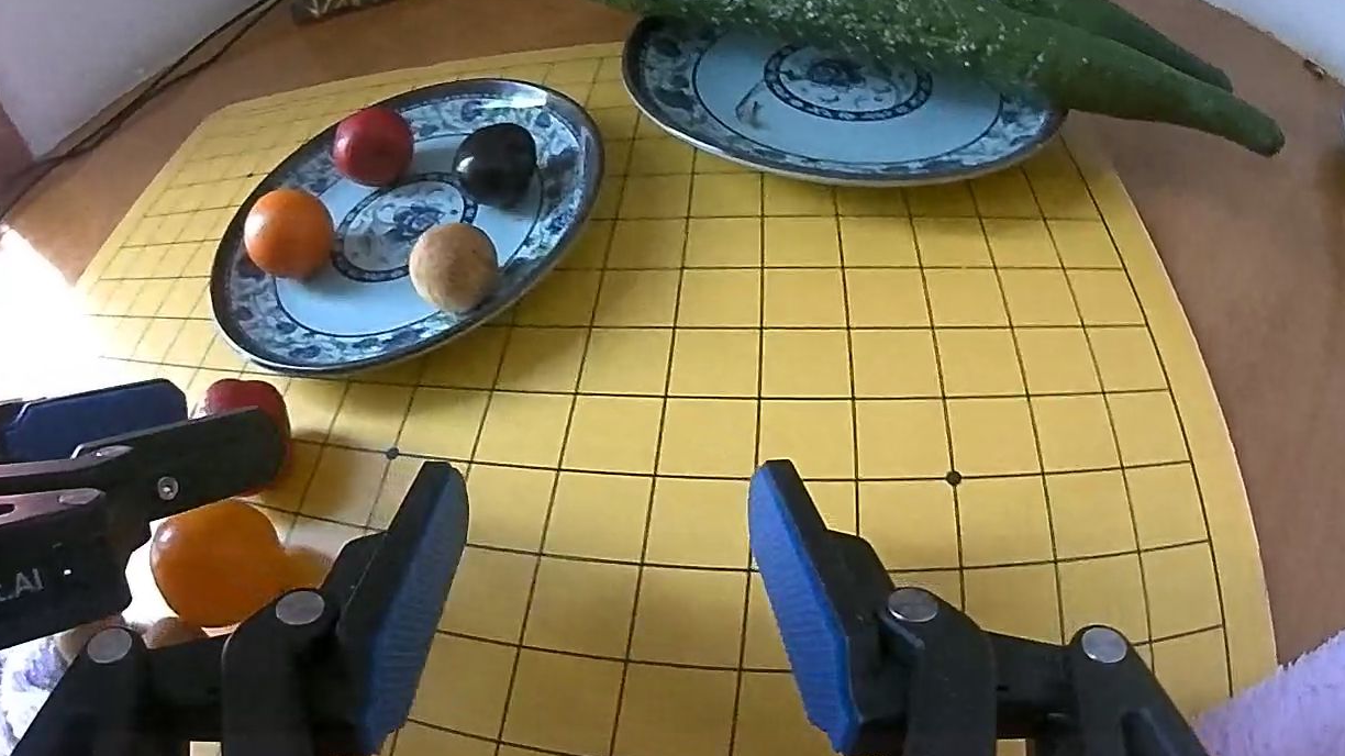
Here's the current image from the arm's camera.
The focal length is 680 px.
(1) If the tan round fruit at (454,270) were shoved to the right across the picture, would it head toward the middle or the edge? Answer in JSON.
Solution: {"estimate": "the middle"}
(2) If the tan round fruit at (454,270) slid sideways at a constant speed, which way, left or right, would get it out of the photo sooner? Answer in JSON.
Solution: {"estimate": "left"}
